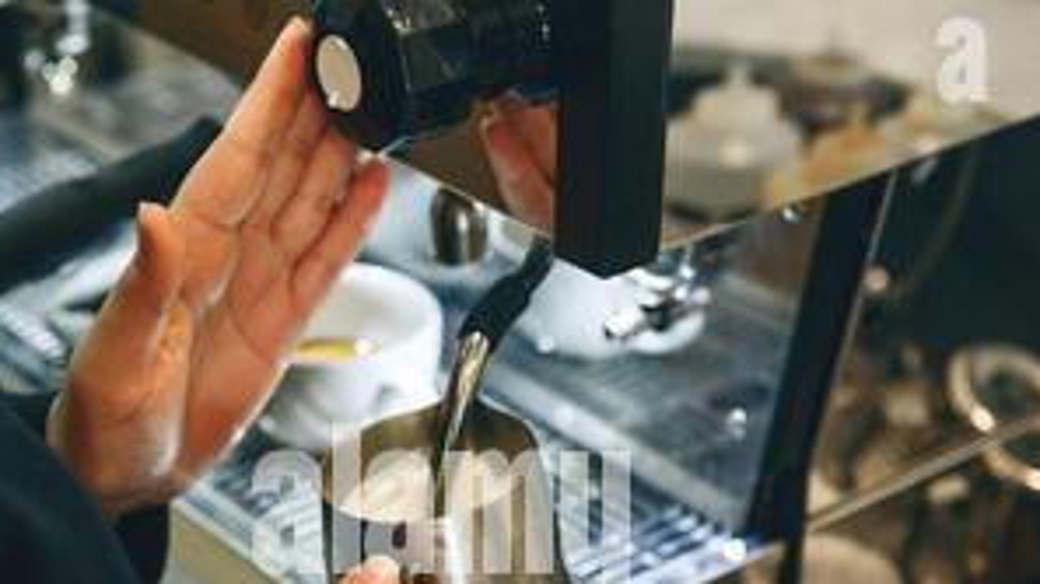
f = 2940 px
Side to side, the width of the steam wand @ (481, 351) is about 10 mm.
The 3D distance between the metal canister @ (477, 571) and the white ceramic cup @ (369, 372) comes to 257 mm.
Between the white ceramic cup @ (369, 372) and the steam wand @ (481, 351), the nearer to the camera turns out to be the steam wand.
